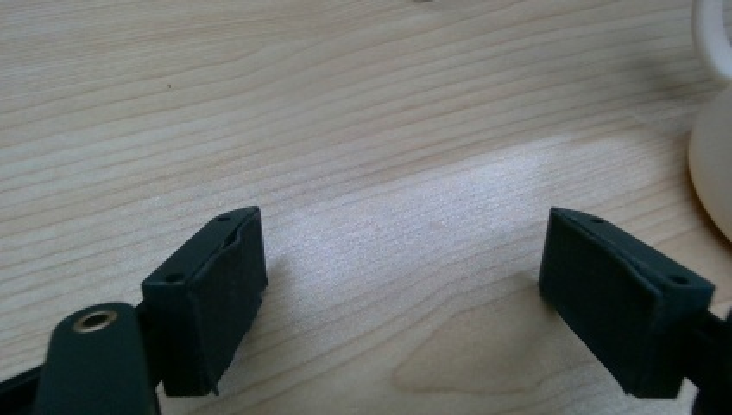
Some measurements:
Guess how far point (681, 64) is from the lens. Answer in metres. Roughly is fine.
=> 0.15 metres
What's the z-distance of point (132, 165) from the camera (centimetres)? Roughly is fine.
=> 12 centimetres
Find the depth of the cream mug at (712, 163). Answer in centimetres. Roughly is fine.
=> 11 centimetres
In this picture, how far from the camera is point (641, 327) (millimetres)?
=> 62 millimetres
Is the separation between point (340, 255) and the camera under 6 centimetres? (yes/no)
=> No
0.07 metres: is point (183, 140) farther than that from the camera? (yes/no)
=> Yes
